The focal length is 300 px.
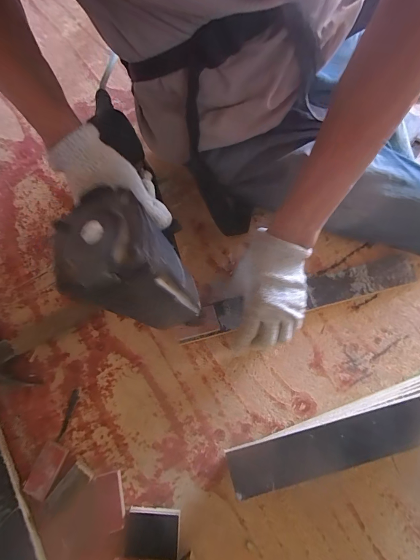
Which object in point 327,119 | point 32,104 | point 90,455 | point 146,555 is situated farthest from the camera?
point 90,455

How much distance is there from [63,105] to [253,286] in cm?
27.8

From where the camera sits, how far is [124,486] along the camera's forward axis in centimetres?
39.2

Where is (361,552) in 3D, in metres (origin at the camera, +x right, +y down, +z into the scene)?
(0.185, 0.333, 0.364)

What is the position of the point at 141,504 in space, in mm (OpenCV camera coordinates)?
(-90, 292, 386)

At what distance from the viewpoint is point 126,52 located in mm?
336

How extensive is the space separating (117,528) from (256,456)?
0.21m

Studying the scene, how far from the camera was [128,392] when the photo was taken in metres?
0.43

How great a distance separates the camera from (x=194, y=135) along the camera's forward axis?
371 millimetres

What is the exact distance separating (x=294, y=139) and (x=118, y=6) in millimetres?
244

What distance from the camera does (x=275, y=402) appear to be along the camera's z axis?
0.42 meters

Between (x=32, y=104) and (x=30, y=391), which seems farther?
(x=30, y=391)

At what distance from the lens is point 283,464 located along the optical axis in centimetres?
32.3

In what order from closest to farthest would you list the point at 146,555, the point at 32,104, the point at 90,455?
the point at 32,104 → the point at 146,555 → the point at 90,455

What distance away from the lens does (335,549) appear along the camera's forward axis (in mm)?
366

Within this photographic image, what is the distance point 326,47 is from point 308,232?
0.21m

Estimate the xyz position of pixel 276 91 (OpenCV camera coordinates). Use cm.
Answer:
(7.6, -21.4, 33.8)

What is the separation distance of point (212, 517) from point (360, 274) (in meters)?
0.40

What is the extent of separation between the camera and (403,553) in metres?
0.36

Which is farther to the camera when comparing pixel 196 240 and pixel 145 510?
pixel 196 240

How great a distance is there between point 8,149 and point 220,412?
24.23 inches

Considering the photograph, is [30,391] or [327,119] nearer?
[327,119]

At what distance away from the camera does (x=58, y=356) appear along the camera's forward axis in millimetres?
449
